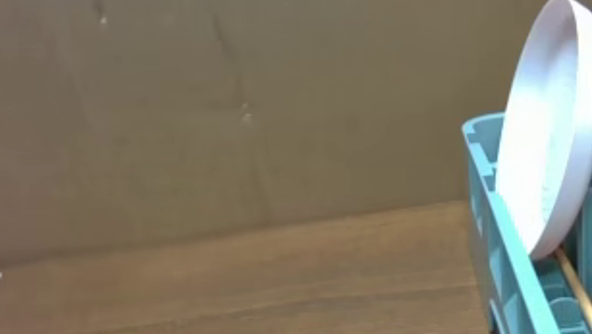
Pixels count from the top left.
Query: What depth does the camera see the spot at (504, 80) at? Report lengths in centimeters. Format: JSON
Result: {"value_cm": 57.1}
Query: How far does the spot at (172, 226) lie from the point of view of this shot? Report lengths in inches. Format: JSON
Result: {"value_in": 26.5}
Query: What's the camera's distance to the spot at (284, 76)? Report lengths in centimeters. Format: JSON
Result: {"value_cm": 60.1}
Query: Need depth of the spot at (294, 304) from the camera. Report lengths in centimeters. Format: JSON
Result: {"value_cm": 50.1}
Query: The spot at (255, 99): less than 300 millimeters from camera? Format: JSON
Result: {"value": false}
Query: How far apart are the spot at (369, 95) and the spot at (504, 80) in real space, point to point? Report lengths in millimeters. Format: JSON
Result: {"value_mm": 127}
